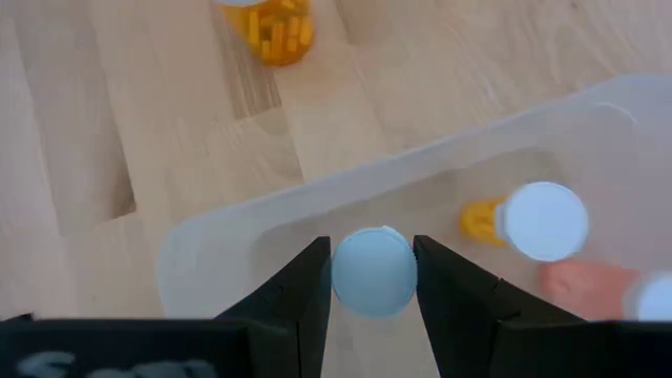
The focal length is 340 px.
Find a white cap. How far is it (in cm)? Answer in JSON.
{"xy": [542, 214], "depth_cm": 11.0}
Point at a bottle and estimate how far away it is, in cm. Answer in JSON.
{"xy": [271, 22], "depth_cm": 17.1}
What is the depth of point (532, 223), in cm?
11.0
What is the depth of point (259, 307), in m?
0.062
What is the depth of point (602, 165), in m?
0.169
